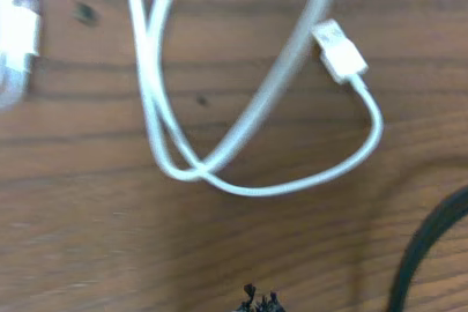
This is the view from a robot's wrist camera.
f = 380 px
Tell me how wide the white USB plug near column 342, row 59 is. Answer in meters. It's about 0.015 meters across.
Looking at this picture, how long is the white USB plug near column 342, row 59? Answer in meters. Looks like 0.029 meters.
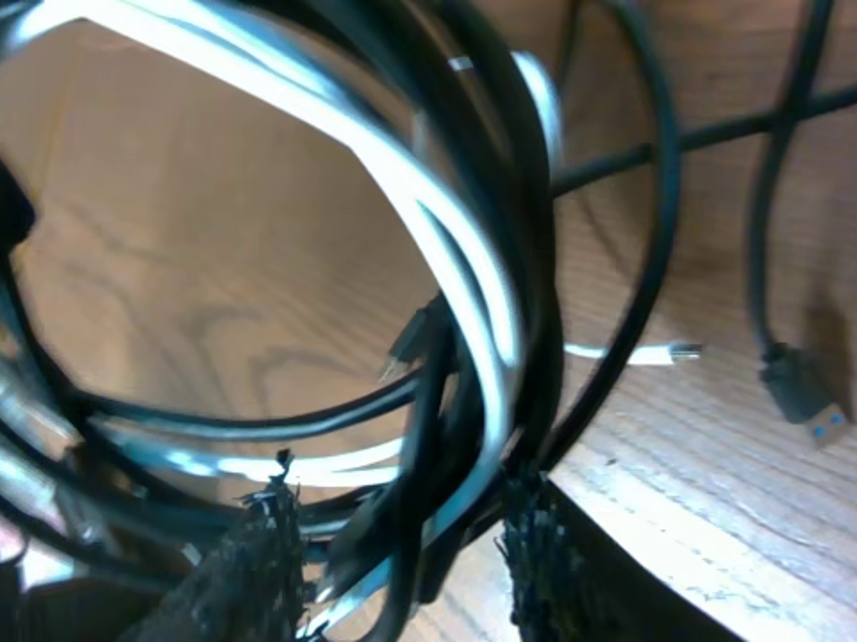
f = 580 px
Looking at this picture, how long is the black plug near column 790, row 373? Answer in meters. Looks like 0.031 meters.
